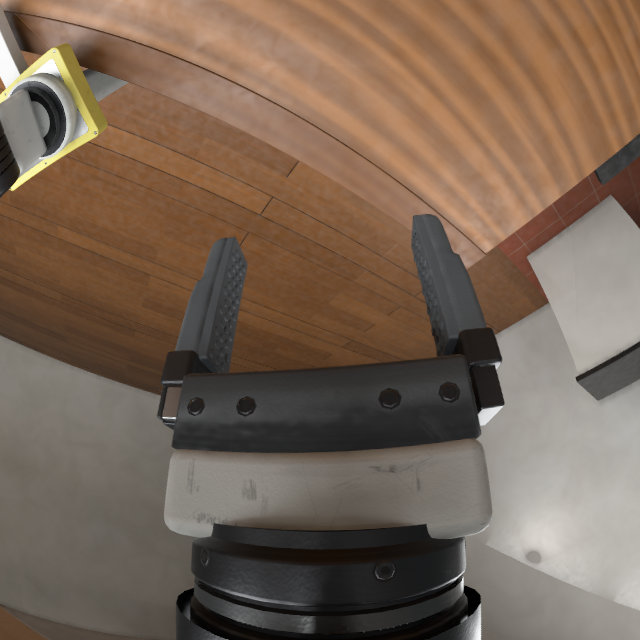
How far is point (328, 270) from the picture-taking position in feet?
6.643

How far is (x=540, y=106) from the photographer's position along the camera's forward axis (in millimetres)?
358

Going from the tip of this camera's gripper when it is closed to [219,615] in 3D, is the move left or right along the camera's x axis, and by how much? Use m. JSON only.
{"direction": "left", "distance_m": 0.020}

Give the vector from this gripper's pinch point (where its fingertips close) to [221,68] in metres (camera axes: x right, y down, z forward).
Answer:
(-0.139, -0.318, 0.219)

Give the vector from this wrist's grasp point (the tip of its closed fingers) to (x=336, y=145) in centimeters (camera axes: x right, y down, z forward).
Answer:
(2.3, -23.6, 32.6)

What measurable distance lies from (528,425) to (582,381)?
37.19 inches

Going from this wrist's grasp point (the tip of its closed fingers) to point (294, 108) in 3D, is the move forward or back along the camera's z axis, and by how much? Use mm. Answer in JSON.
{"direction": "forward", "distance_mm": 279}

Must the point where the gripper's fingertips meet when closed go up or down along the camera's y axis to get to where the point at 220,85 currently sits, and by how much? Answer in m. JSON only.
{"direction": "up", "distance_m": 0.300}

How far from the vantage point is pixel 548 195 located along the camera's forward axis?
49.7 centimetres

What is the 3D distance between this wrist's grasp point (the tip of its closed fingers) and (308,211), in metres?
1.623

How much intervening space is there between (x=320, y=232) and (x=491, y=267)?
3.851 ft

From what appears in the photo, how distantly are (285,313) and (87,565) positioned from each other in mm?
3604

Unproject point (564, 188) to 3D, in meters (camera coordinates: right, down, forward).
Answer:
(0.480, -0.258, 0.477)

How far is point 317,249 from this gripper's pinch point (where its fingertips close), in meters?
1.794

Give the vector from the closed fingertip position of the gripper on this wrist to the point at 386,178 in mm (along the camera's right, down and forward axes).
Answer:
(109, -203, 373)

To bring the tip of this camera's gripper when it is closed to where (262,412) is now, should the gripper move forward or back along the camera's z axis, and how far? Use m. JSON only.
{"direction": "back", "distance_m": 0.058}

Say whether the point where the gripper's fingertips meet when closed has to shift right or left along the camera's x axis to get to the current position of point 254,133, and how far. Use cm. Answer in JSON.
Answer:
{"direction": "left", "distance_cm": 10.1}

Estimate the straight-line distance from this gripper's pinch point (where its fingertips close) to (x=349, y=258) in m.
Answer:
1.852

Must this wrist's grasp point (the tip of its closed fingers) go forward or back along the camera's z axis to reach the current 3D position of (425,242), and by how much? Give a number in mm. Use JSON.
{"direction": "back", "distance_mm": 21}

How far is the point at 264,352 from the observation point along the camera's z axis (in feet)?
9.400
